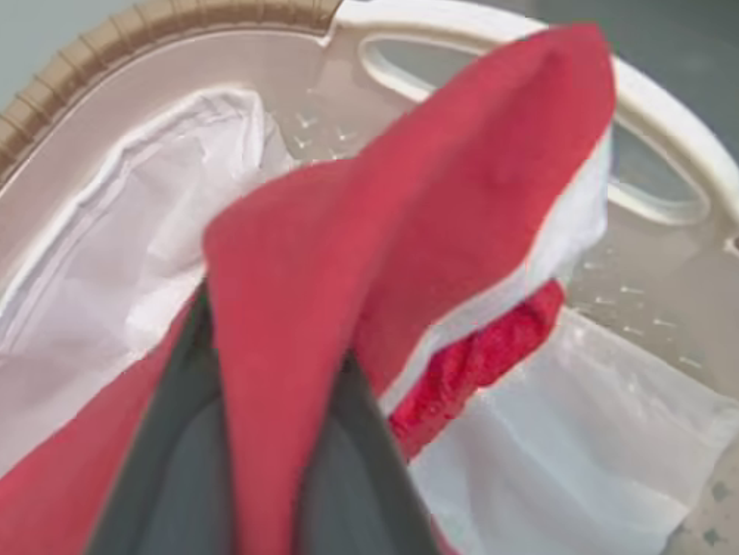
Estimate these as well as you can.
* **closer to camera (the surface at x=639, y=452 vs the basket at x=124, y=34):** The basket at x=124, y=34.
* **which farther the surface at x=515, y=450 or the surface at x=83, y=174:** The surface at x=515, y=450.
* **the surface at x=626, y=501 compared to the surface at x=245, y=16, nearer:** The surface at x=245, y=16.
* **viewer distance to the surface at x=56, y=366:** 22.0 centimetres.
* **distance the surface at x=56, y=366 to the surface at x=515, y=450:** 15.1 centimetres.
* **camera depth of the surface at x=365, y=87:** 20.0 centimetres.
